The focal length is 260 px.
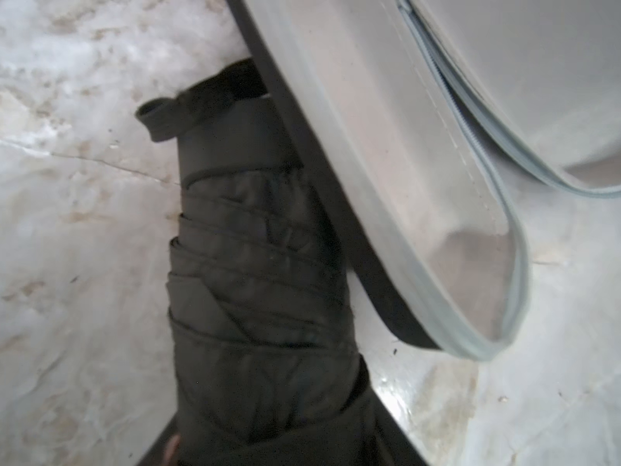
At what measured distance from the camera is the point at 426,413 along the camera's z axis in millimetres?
102

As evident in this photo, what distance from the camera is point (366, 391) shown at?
6.9cm

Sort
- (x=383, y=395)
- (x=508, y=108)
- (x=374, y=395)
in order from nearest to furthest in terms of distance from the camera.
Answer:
(x=374, y=395)
(x=383, y=395)
(x=508, y=108)

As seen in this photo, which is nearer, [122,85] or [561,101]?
[122,85]

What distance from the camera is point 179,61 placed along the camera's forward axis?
10.9cm

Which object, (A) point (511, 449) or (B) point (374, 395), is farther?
(A) point (511, 449)

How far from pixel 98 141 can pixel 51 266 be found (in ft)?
0.162

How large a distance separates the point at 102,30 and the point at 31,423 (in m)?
0.147

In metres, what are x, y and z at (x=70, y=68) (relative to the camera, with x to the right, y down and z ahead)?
(-0.101, -0.065, 0.103)

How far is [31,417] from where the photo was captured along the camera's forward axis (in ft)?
0.270

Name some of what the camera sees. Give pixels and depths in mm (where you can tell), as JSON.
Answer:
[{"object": "table", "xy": [40, 242], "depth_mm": 91}, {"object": "open sleeve", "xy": [403, 182]}]

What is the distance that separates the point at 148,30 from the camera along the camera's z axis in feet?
0.360

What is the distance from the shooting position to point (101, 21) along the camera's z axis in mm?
107

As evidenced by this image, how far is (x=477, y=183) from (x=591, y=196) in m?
0.052

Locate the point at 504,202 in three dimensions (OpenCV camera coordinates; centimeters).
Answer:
(7.6, -1.1, 11.1)

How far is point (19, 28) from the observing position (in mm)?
102

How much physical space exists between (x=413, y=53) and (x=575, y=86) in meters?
0.073

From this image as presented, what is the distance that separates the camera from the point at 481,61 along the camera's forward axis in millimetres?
123
